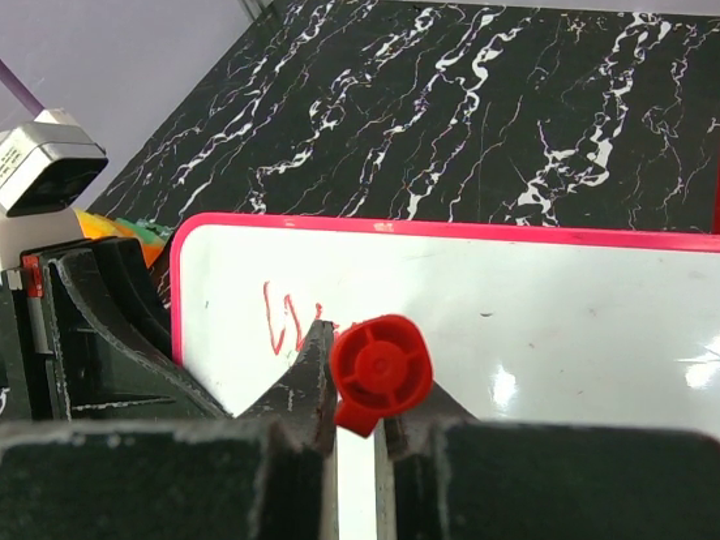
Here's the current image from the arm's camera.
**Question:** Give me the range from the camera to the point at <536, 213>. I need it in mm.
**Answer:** 410 mm

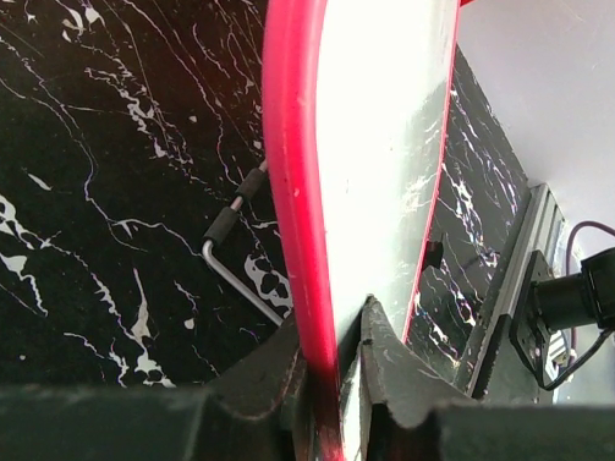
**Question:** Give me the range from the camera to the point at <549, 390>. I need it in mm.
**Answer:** 527 mm

